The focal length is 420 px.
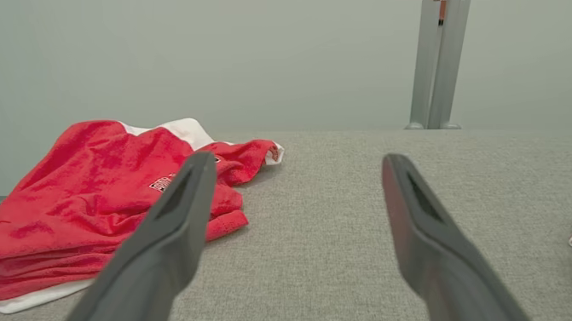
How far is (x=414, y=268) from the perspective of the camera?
8.4cm

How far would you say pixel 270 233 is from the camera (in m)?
0.32

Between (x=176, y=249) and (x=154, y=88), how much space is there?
2.462ft

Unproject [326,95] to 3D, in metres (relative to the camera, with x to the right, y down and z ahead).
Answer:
(0.077, -0.122, 0.775)

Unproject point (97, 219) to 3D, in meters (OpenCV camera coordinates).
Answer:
(-0.137, 0.043, 0.304)

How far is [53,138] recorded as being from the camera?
83.7cm

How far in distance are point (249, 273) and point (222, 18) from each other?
540 millimetres

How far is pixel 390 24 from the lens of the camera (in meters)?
0.71

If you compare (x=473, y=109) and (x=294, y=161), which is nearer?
(x=294, y=161)

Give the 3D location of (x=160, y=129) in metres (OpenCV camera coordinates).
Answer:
(-0.130, -0.032, 0.431)

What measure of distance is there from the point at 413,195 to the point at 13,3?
844 mm

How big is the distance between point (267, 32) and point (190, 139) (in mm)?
356

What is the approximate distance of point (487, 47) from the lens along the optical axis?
0.72 metres

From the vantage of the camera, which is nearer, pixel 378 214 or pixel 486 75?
pixel 378 214

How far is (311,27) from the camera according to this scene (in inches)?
28.07

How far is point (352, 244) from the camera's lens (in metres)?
0.31

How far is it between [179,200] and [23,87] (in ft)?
2.81

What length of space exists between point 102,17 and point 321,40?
38.6 cm

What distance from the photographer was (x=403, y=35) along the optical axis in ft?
2.34

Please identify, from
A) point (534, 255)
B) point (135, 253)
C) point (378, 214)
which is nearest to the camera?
point (135, 253)

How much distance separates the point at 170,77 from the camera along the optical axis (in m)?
0.77

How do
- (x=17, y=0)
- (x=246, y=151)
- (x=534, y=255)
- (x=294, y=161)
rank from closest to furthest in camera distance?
(x=534, y=255) < (x=246, y=151) < (x=294, y=161) < (x=17, y=0)

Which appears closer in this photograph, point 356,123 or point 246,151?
point 246,151
